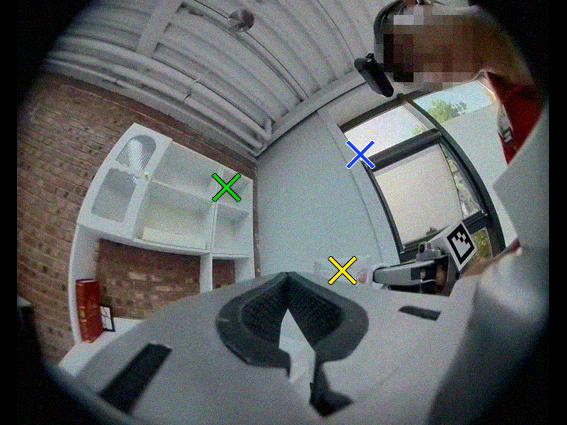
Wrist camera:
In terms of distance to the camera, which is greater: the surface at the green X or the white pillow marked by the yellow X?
the surface at the green X
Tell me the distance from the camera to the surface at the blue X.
approx. 1125 mm
